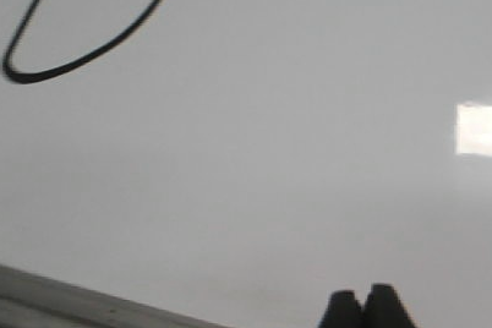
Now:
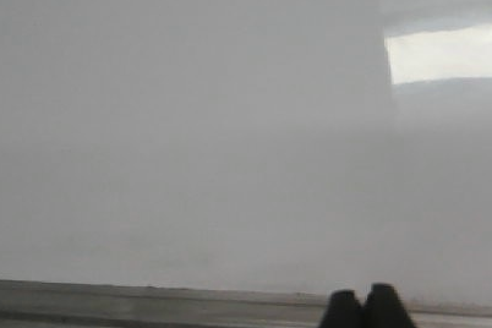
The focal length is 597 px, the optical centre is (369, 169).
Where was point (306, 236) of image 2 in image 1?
hidden
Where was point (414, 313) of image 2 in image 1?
out of view
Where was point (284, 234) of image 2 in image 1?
hidden
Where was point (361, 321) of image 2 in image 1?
on the gripper
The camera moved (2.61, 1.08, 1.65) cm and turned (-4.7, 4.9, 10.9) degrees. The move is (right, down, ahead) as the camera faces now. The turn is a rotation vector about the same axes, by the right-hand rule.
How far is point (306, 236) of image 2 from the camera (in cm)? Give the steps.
In image 1: hidden, so can't triangulate
Depth ≈ 20.7 cm
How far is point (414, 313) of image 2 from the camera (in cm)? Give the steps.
In image 1: out of view, so can't triangulate
Depth ≈ 19.9 cm
